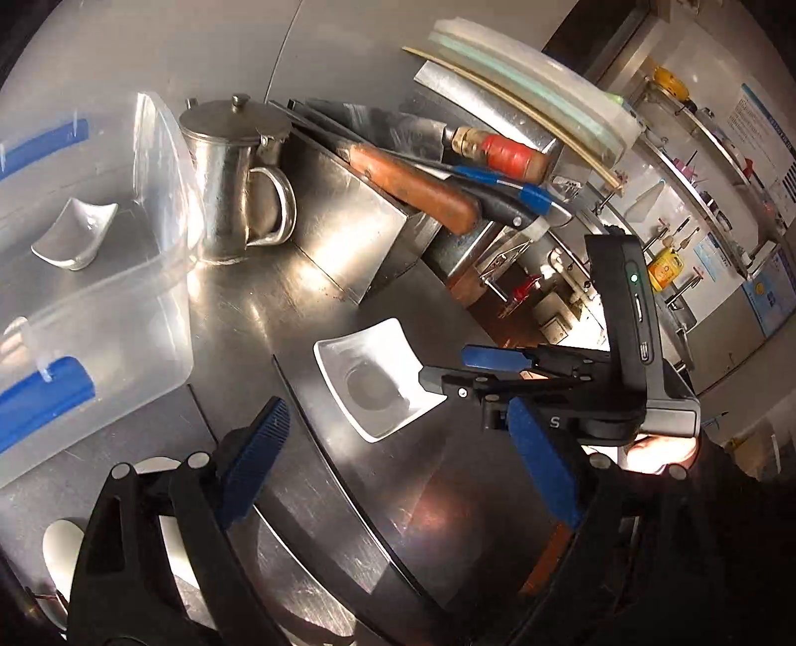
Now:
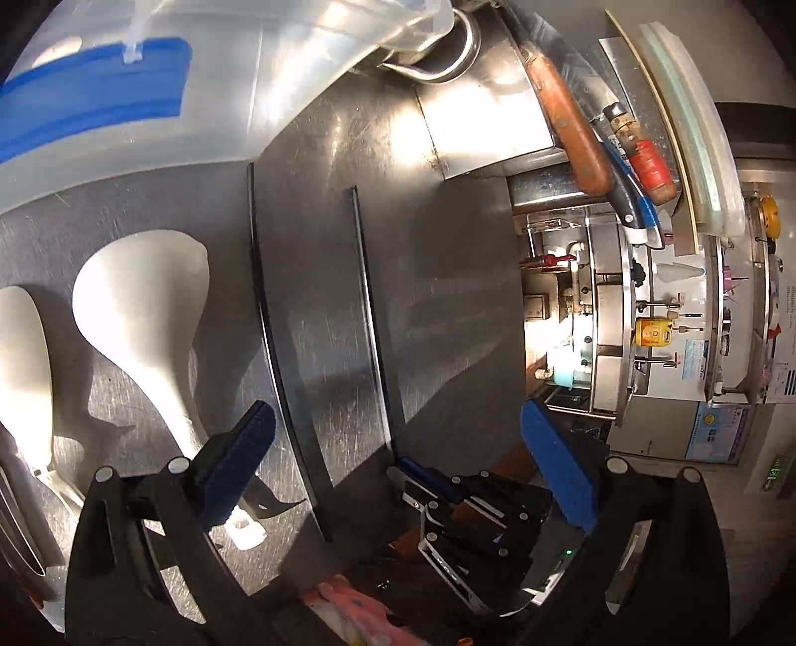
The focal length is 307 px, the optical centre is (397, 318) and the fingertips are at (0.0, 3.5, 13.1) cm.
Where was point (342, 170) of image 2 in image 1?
[262, 351]
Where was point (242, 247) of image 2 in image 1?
[213, 448]
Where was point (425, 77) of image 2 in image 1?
[275, 239]
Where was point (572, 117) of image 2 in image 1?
[407, 179]
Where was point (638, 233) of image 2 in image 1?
[535, 227]
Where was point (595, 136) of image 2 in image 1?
[436, 178]
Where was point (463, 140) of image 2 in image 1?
[349, 259]
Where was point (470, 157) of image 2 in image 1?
[363, 270]
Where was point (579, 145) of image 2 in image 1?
[427, 198]
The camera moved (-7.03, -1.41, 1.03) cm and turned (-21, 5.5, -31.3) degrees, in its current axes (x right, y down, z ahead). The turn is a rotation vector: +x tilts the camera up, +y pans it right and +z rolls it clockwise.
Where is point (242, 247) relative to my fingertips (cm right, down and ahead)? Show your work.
Same point in image 1: (213, 448)
Lens distortion: too large to triangulate
Depth by eye ≈ 15.5 cm
Right of the camera ≈ -8.8 cm
Down from the camera ≈ -4.1 cm
Offset = (right, down, depth) − fingertips = (-8.8, -4.1, 15.5) − (0.0, 3.5, 13.1) = (-8.8, -7.6, 2.4) cm
Between the fingers? no
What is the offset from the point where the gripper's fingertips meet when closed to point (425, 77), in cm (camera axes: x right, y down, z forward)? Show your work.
Same point in image 1: (275, 239)
Lens distortion: too large to triangulate
Depth by eye ≈ 19.4 cm
Right of the camera ≈ 2.3 cm
Down from the camera ≈ -19.9 cm
Offset = (right, down, depth) − fingertips = (2.3, -19.9, 19.4) − (0.0, 3.5, 13.1) = (2.3, -23.4, 6.3) cm
Between the fingers? no
